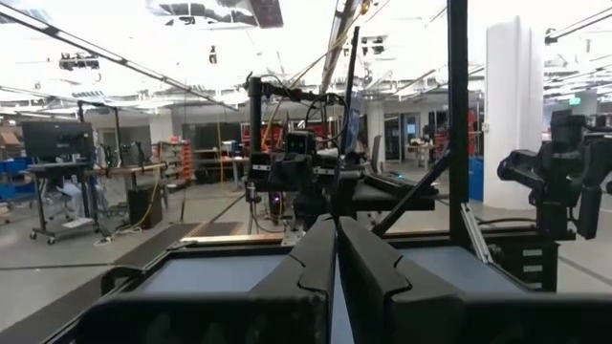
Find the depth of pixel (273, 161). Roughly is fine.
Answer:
Maybe 0.6 m.
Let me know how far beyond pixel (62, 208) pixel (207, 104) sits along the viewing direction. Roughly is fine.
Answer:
It's 1.1 m deeper.
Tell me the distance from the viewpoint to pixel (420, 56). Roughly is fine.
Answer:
Maybe 4.6 m.
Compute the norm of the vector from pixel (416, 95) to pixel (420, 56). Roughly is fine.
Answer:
Estimated: 0.6 m.
